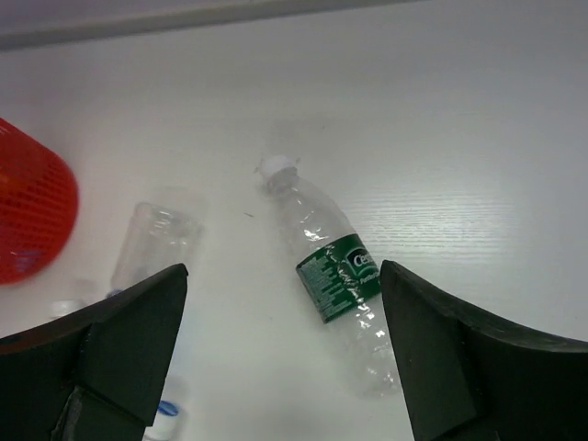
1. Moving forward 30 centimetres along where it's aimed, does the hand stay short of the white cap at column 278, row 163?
Nope.
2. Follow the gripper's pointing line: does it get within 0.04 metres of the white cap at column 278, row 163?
Nope.
